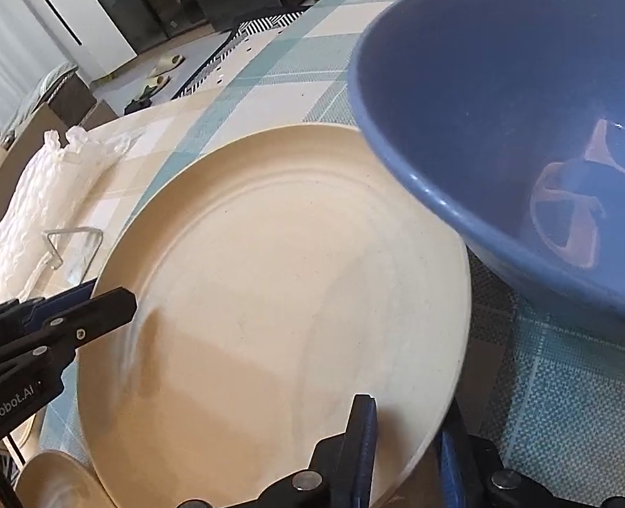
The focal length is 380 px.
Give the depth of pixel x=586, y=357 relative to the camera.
10.4cm
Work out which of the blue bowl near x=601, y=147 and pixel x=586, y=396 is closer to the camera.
pixel x=586, y=396
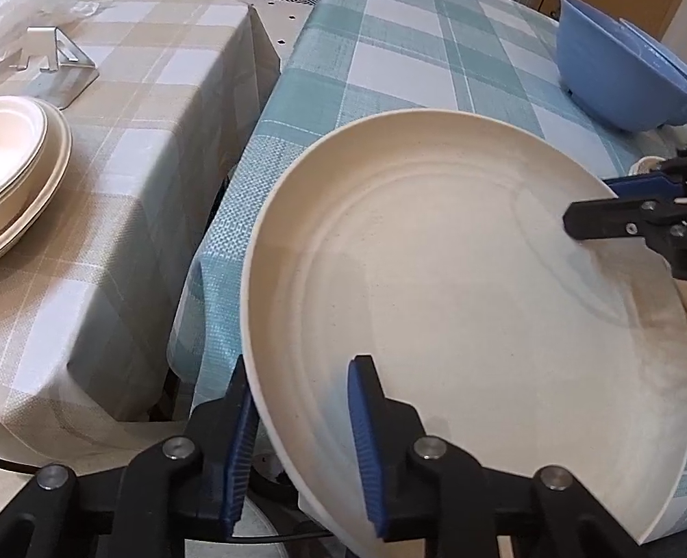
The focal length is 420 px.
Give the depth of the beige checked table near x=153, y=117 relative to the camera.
37.5cm
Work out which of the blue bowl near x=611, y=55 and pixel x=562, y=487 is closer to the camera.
pixel x=562, y=487
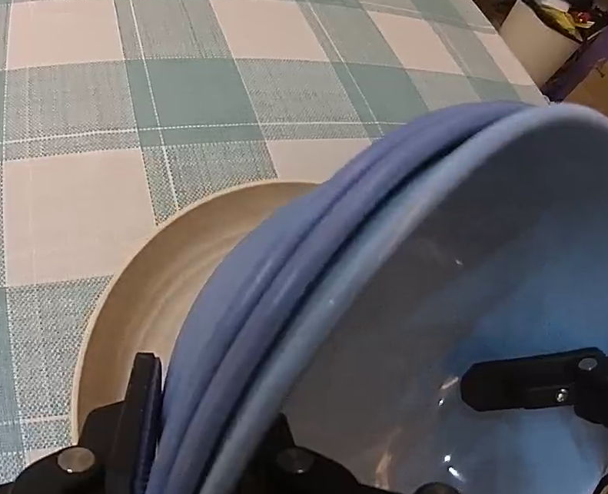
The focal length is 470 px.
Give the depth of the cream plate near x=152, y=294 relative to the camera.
22.1cm
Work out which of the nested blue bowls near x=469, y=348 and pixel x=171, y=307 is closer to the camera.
the nested blue bowls near x=469, y=348
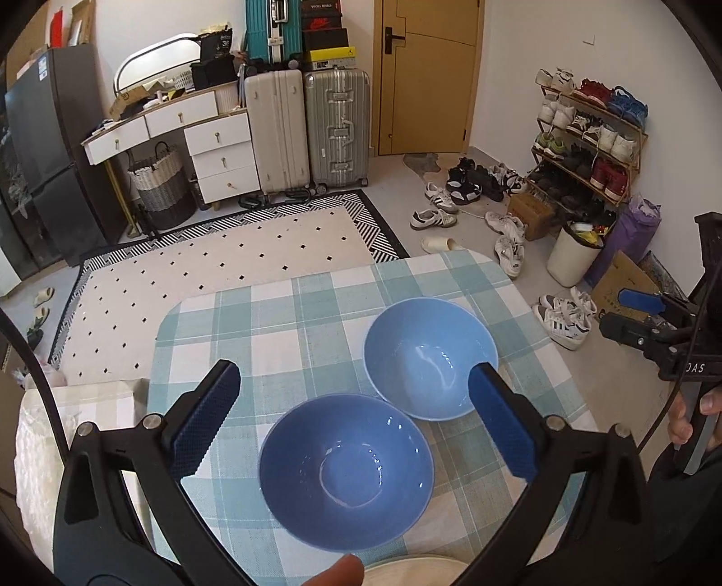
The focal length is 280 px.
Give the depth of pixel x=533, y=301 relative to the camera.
127.4cm
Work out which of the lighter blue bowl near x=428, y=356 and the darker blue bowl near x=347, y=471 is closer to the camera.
the darker blue bowl
